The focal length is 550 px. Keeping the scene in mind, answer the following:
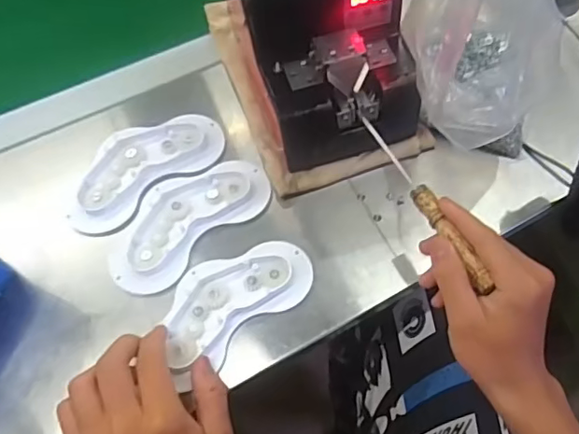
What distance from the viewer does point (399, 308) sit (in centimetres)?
51.8

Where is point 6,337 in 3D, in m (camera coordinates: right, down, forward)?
(-0.229, 0.104, 0.514)

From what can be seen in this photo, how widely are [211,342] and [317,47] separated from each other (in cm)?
24.5

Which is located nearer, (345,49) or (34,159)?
(345,49)

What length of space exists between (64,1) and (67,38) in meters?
0.040

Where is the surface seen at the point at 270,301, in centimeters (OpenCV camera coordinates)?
(-1.2, 7.0, 45.6)

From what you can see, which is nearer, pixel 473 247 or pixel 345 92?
pixel 473 247

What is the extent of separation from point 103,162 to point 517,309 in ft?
1.249

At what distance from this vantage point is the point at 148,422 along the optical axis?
1.271 ft

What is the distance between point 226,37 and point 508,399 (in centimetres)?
43.1

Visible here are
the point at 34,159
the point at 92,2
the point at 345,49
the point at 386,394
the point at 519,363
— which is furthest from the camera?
the point at 34,159

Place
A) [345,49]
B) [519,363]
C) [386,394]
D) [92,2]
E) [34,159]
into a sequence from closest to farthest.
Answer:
[519,363], [345,49], [386,394], [92,2], [34,159]

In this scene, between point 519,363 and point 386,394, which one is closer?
point 519,363

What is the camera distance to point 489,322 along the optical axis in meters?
0.346

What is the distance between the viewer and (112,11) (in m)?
0.750

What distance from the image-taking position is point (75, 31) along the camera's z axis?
2.452 feet

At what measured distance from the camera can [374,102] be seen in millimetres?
467

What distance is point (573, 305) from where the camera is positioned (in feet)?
2.415

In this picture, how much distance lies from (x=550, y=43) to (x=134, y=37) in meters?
0.510

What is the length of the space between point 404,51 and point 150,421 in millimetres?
354

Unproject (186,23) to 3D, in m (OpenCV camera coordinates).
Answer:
(-0.119, -0.240, 0.769)

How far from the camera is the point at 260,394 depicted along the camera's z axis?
114.3 cm

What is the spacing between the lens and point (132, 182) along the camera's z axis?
0.527m
